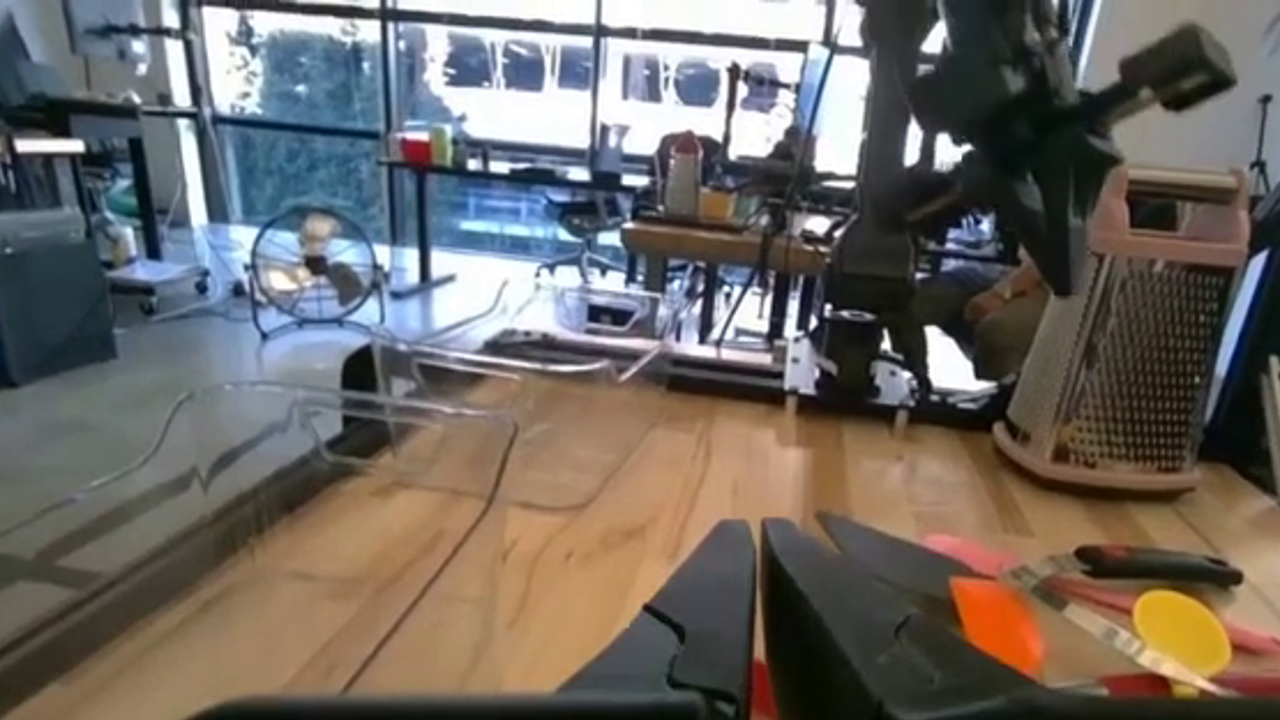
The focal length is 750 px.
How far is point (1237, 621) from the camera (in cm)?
45.1
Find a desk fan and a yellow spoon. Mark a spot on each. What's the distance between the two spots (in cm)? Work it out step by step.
Desk fan: at (312, 257), depth ≈ 393.1 cm
Yellow spoon: at (1179, 626), depth ≈ 38.3 cm
Gap in the image plane ≈ 245.7 cm
Depth gap = 393.1 - 38.3 = 354.8 cm
Distance = sqrt(gap in the image plane^2 + depth gap^2) = sqrt(245.7^2 + 354.8^2) = 431.6 cm
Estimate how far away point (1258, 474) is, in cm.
67.1
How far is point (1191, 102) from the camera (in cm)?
37.2
